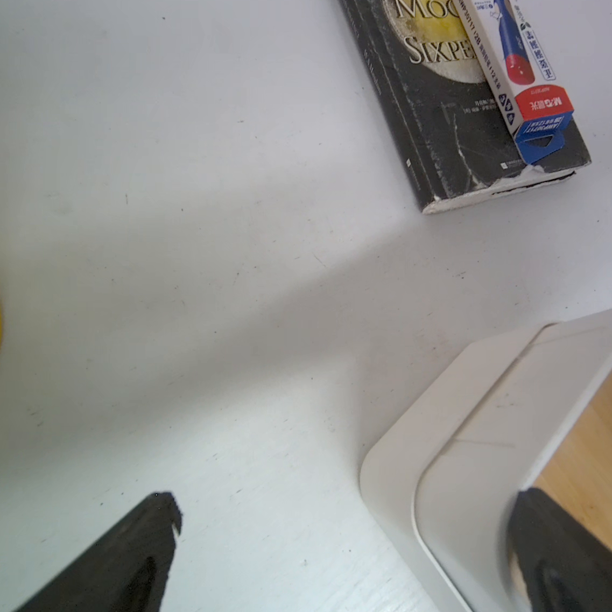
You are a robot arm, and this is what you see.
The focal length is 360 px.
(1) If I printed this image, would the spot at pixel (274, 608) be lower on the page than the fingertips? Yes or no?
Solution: Yes.
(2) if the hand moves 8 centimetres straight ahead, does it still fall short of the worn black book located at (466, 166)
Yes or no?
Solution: Yes.
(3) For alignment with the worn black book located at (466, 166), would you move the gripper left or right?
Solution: With the gripper as reference, the worn black book located at (466, 166) sits to the right.
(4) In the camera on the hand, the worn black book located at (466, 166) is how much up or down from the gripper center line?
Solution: From the hand camera's perspective, the worn black book located at (466, 166) is offset from the gripper centerline by 5.5 centimetres up.
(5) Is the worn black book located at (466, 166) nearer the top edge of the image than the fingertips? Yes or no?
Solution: Yes.
